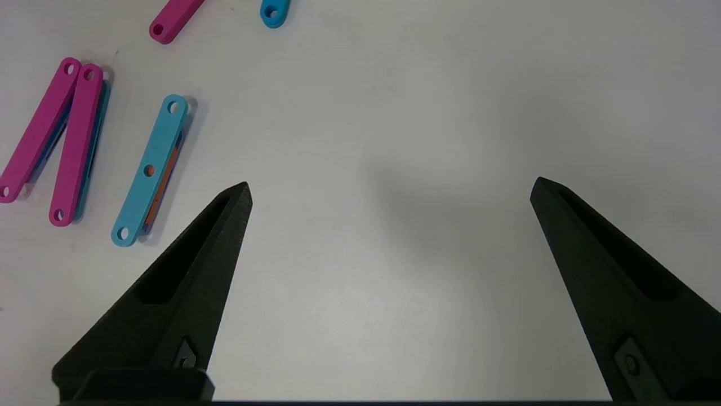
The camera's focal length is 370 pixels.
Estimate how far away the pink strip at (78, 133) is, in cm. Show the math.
Actual size ≈ 12.8 cm
Edges: (60, 226), (93, 64)
Size in pixels = √((93 − 60)² + (226 − 64)²) = 165 px
Distance from the camera = focal length × actual size / size in pixels = 370 × 12.8 / 165 = 28.7 cm
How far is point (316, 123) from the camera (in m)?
0.259
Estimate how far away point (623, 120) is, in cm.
22.4
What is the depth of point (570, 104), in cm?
23.0
